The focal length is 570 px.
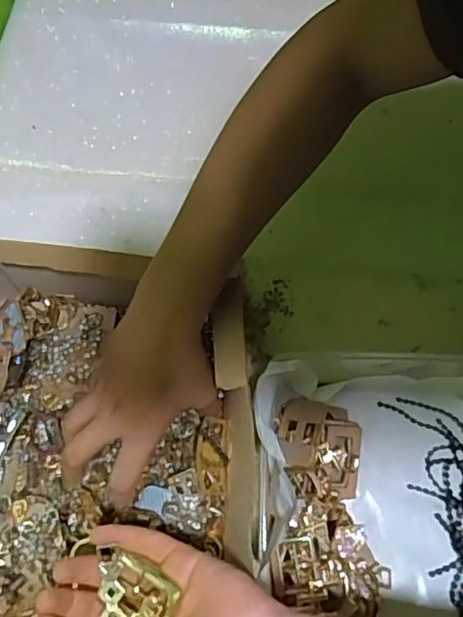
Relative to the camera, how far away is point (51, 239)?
512 mm

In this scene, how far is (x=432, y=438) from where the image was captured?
0.469 m

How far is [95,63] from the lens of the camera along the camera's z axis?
21.82 inches

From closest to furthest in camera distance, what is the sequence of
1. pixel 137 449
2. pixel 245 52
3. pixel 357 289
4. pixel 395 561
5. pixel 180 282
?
pixel 180 282
pixel 137 449
pixel 395 561
pixel 357 289
pixel 245 52

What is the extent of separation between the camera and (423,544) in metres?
0.450

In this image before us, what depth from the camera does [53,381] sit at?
1.528 ft

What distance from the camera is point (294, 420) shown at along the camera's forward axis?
43.3cm

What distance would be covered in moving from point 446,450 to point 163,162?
0.348 meters

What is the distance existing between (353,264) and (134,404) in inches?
9.67

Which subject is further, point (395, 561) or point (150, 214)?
point (150, 214)

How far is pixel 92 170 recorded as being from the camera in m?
0.530

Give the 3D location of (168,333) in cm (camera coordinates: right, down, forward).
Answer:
(-3.8, 1.3, 35.2)

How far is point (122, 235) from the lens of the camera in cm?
51.3

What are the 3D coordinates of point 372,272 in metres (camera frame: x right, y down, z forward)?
(0.126, -0.036, 0.512)

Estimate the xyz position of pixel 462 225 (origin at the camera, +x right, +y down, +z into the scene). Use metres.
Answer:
(0.212, -0.079, 0.518)

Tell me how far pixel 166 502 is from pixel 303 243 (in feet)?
0.790

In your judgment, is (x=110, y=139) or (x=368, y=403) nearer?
(x=368, y=403)

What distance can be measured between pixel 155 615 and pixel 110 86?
1.488 ft

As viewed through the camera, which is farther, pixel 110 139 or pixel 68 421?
pixel 110 139

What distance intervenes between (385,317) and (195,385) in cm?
20.3

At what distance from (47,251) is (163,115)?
0.225 meters

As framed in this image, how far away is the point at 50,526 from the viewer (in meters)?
0.404

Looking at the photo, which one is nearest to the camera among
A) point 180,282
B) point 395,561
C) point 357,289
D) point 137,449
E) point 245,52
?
point 180,282
